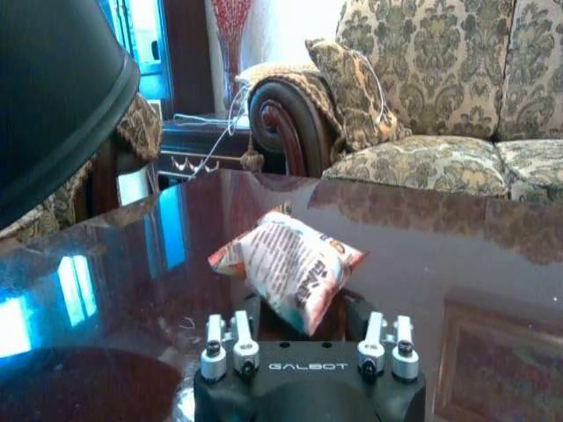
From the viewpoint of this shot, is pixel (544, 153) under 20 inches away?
no
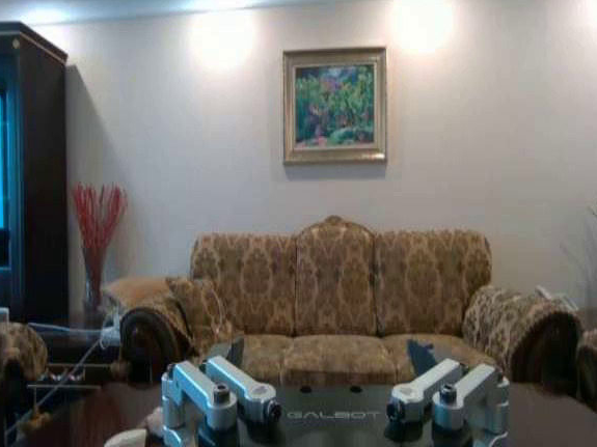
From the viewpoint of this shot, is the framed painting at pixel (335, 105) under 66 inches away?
no
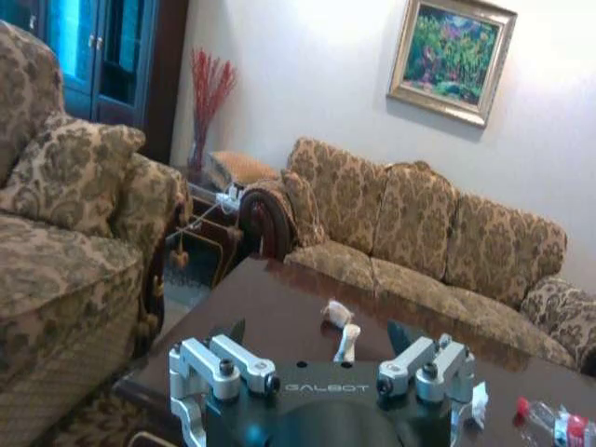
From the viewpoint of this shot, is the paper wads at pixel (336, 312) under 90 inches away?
yes
